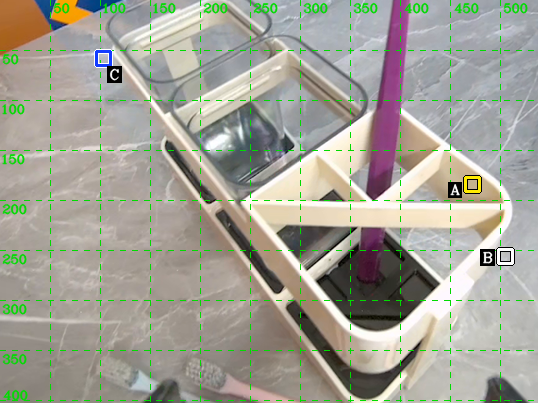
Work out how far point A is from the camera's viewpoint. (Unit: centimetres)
Around 15.0 centimetres.
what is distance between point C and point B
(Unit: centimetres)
Around 39.0 centimetres.
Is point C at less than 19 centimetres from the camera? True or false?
False.
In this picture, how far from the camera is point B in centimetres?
Around 24.4 centimetres.
